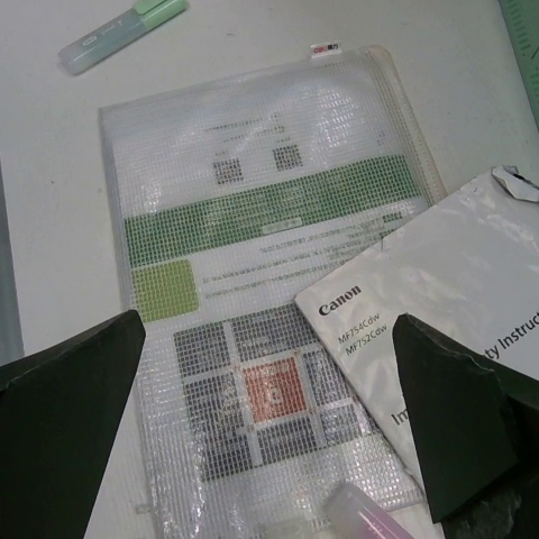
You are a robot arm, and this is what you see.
Q: Going by the image alone, is the white booklet at (499, 268) on the right or the left of the pink highlighter at (356, 517)?
A: right
Q: Looking at the picture, is the white booklet at (499, 268) down or up from the pink highlighter at (356, 517)? Just say which.
A: up
